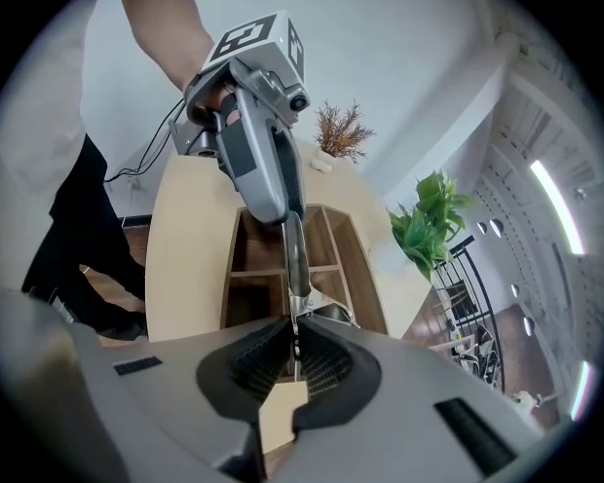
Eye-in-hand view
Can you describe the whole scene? A person in dark trousers stands on the left, holding a grey gripper topped with a white block bearing black-and-white markers. Below it, a divided wooden tray sits on a light-coloured table, and the jaws of another gripper are at the bottom of the view. A green plant, a reddish-brown dried plant and bright ceiling lights are in the background.
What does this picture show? A gripper's wide-angle view of a second, hand-held gripper over a wooden tray with compartments on a pale table, with metal utensils between the two grippers.
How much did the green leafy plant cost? Can't tell from the photo.
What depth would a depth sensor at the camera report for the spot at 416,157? 100.0 cm
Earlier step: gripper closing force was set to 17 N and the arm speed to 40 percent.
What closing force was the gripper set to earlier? 17 N
